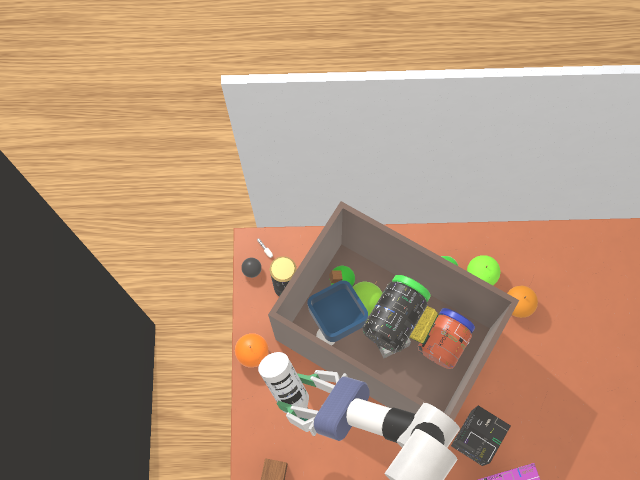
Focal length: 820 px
**What depth does the camera see the tray seen at (337,311) at (feet)? Return JSON.**
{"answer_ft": 5.4}

**i need the depth for the jar seen at (396,313)
Report lengths in feet. Return JSON.**
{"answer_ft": 4.9}

**Tell me the distance from the viewpoint to the point at (374,287). Report lengths in feet. Return JSON.**
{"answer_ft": 5.5}

**Distance of the can seen at (281,273) from the lens (feet)? Return JSON.**
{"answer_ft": 5.3}

**Please identify which of the point at (5,354) and the point at (351,265) is nearest the camera. Return JSON.**
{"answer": "point at (5,354)"}

**Say which is nearer to the lens: the point at (379,122) or the point at (349,466). Return JSON.**
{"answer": "point at (349,466)"}

